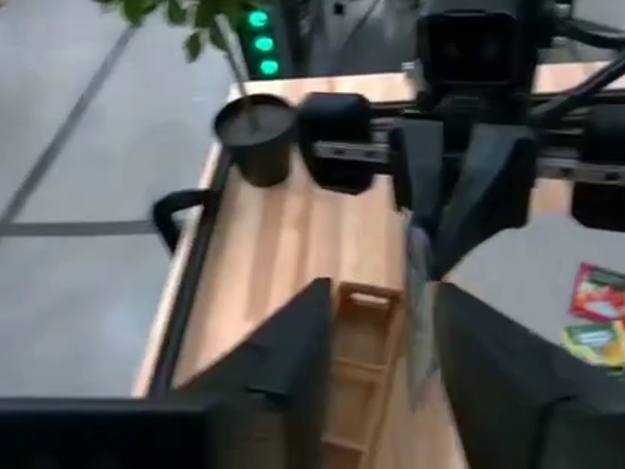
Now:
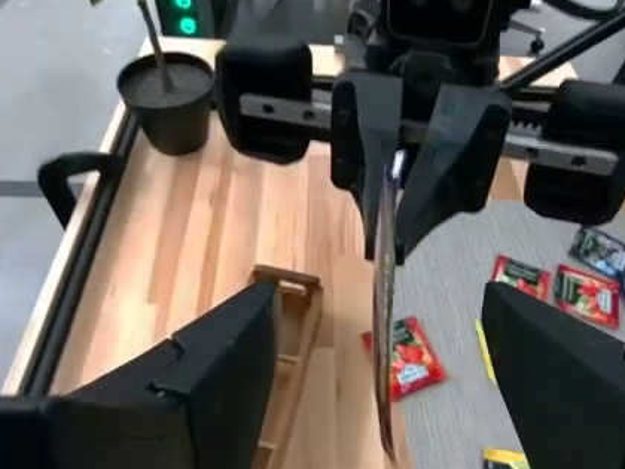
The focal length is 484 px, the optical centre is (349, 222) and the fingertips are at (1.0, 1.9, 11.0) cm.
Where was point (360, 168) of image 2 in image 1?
[411, 198]
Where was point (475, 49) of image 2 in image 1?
[508, 86]
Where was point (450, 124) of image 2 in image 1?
[483, 157]
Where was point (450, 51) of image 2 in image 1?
[486, 90]
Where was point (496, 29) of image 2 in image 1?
[526, 66]
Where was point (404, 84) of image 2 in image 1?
[444, 125]
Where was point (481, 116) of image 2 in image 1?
[511, 148]
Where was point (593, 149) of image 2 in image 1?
out of view
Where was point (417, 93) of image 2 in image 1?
[460, 128]
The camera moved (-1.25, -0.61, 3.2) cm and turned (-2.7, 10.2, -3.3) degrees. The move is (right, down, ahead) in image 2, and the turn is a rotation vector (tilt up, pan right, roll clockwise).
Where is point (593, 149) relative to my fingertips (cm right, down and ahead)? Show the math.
Match in image 1: out of view, so can't triangulate
Depth by eye ≈ 21.0 cm
Right of the camera = (x − centre x) × depth / focal length = (593 − 349) × 21.0 / 484 = 10.6 cm
Down from the camera = (y − centre y) × depth / focal length = (149 − 222) × 21.0 / 484 = -3.2 cm
Offset = (right, down, depth) − fingertips = (10.6, -3.2, 21.0) − (1.0, 1.9, 11.0) = (9.6, -5.1, 10.0) cm
Between the fingers? no
